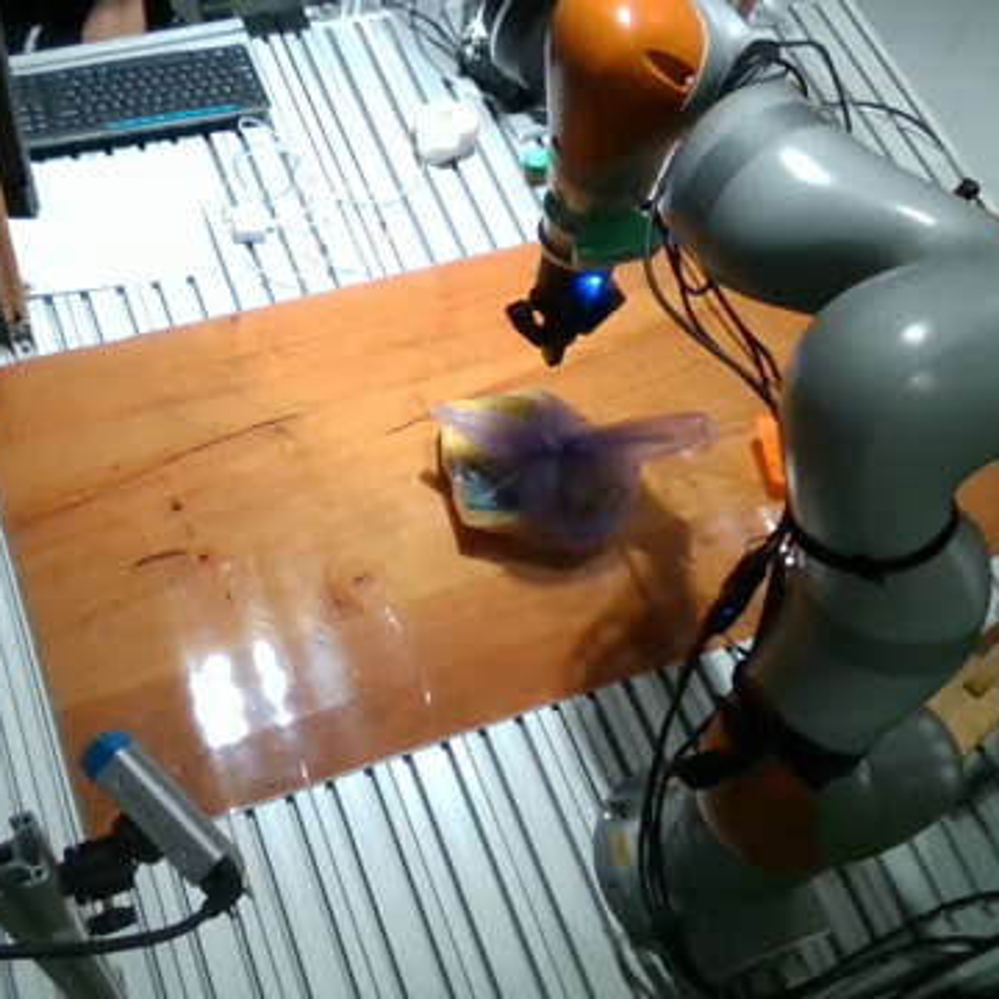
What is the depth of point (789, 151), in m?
0.86
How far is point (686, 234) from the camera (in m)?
0.92
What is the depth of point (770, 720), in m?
0.94
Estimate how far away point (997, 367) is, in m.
0.73
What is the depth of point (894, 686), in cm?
87.9
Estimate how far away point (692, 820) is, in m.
1.00
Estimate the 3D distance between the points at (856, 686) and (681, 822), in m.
0.20
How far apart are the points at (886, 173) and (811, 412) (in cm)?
19.9
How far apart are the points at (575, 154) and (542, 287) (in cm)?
18.8
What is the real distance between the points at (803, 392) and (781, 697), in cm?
26.4
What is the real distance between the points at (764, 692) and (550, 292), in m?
0.47
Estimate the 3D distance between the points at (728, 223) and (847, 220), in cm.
7.8
